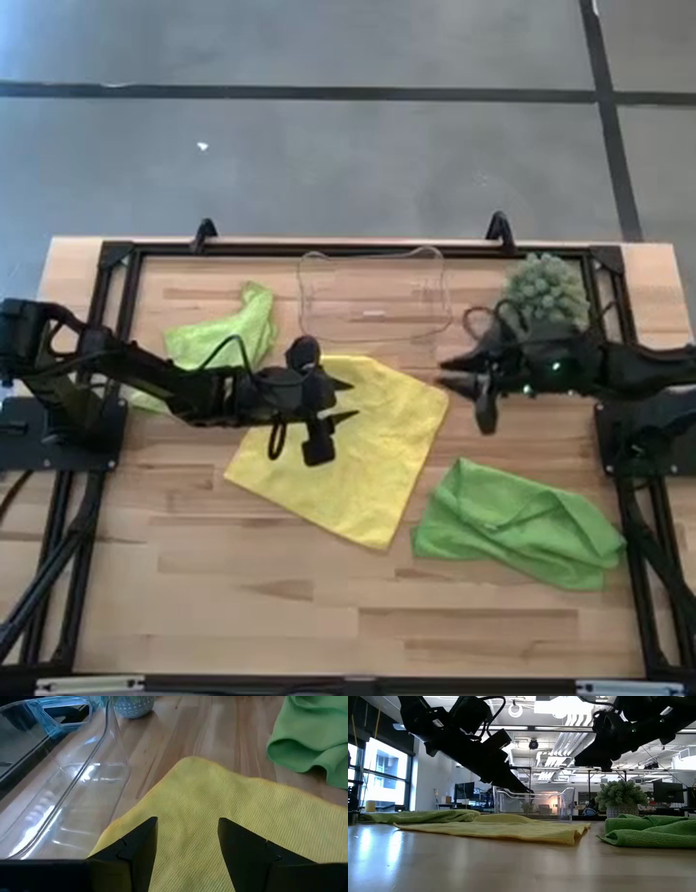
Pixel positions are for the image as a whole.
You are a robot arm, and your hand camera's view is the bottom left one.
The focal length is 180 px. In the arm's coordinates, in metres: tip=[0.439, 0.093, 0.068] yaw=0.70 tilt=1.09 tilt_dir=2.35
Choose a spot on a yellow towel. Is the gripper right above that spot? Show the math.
Yellow towel: pixel (228, 805)
Going straight down, the gripper lands at: (199, 868)
Offset right in the picture ≈ 0.040 m
Offset up in the picture ≈ 0.068 m
Picture right, in the arm's axes = (cos(yaw), sin(yaw)) = (cos(0.70), sin(0.70)) = (0.765, 0.644)
Picture up, in the arm's axes = (-sin(yaw), cos(yaw)) = (-0.644, 0.765)
Move = offset right × picture right + offset up × picture up = 0.040 × (0.765, 0.644) + 0.068 × (-0.644, 0.765) = (-0.013, 0.078) m
New position = tip + move = (0.439, 0.093) + (-0.013, 0.078) = (0.426, 0.171) m
Distance to move = √((-0.013)² + 0.078²) = 0.079 m
Lined up (within 0.02 m)? 0.079 ≥ 0.02, so no
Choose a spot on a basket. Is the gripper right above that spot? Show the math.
Basket: pixel (81, 777)
Going straight down, the gripper lands at: (199, 868)
Offset right in the picture ≈ -0.169 m
Offset up in the picture ≈ 0.146 m
Picture right, in the arm's axes = (cos(yaw), sin(yaw)) = (cos(0.70), sin(0.70)) = (0.765, 0.644)
Picture up, in the arm's axes = (-sin(yaw), cos(yaw)) = (-0.644, 0.765)
Move = offset right × picture right + offset up × picture up = -0.169 × (0.765, 0.644) + 0.146 × (-0.644, 0.765) = (-0.223, 0.003) m
New position = tip + move = (0.439, 0.093) + (-0.223, 0.003) = (0.216, 0.096) m
Distance to move = √((-0.223)² + 0.003²) = 0.223 m
Lined up (within 0.02 m)? 0.223 ≥ 0.02, so no
